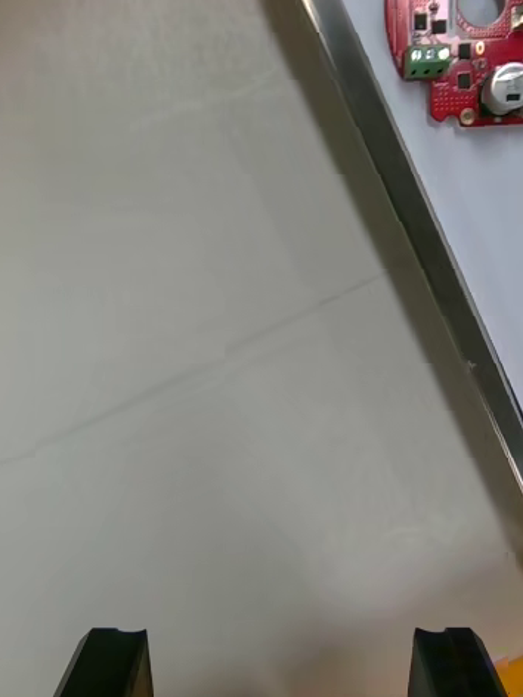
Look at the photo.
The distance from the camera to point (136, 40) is 22 cm.
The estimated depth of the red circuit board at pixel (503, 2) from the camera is 23 cm.
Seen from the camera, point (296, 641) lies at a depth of 28 cm.
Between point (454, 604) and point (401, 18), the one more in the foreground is point (401, 18).
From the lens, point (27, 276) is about 23 cm away.
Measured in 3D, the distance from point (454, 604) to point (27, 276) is 25 cm.
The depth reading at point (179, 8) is 22 cm.
